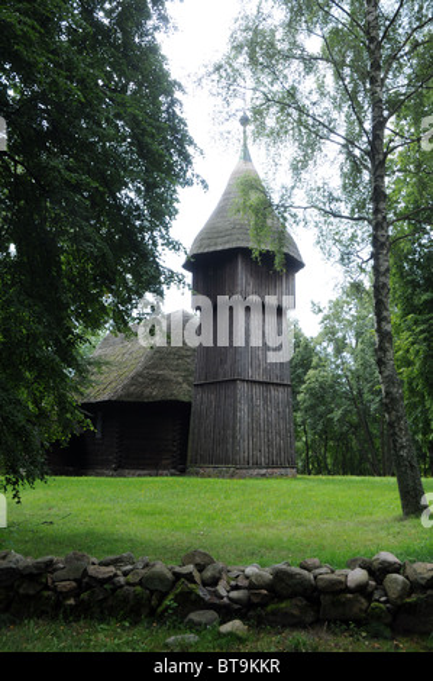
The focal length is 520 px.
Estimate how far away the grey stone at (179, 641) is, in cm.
452.7
